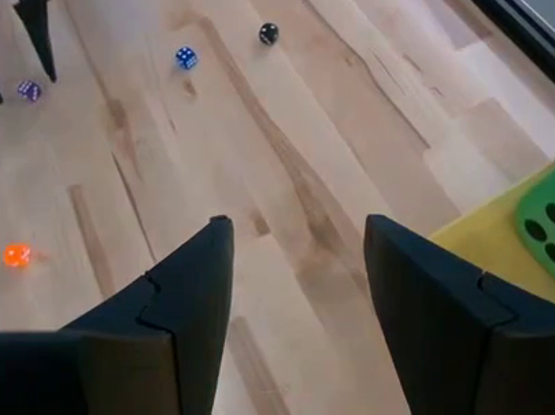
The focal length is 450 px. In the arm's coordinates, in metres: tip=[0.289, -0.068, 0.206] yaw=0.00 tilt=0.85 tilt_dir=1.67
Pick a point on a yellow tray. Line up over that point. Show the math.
Yellow tray: at (488, 244)
Going straight down, the gripper lands at: (319, 342)
Error right in the picture ≈ 0.125 m
Error up in the picture ≈ 0.065 m
Picture right, in the arm's axes = (cos(yaw), sin(yaw)) = (cos(0.00), sin(0.00)) = (1.000, 0.000)
Picture up, in the arm's axes = (-sin(yaw), cos(yaw)) = (0.000, 1.000)
Move = error right × picture right + error up × picture up = 0.125 × (1.000, 0.000) + 0.065 × (0.000, 1.000) = (0.125, 0.065) m
Target = tip + move = (0.289, -0.068) + (0.125, 0.065) = (0.414, -0.003) m
Length of the move = √(0.125² + 0.065²) = 0.141 m
Lined up already (within 0.02 m)? 0.141 ≥ 0.02, so no
